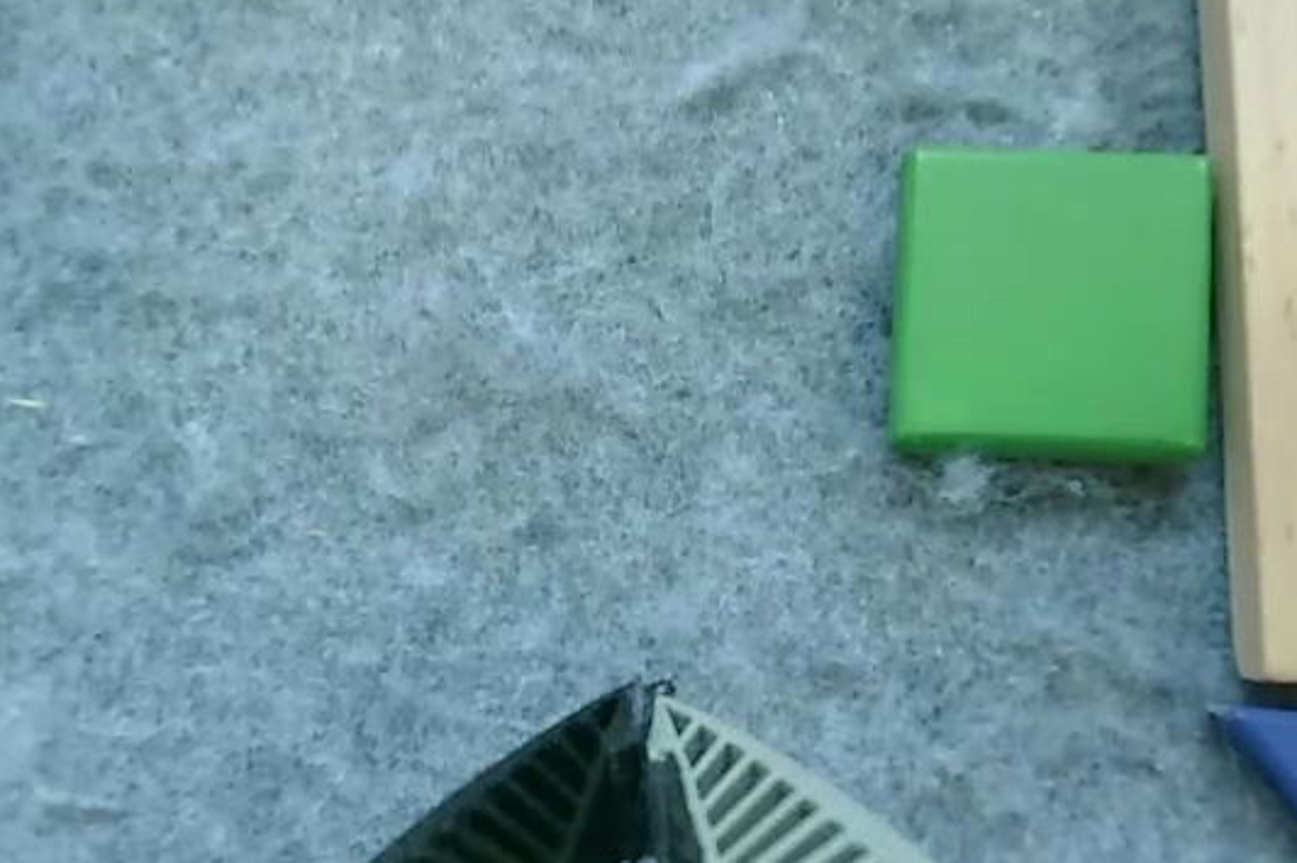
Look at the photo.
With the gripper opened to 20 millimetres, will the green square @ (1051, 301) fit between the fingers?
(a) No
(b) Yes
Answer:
(a) No
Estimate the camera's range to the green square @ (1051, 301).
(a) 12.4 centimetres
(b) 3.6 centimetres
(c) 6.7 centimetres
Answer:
(a) 12.4 centimetres
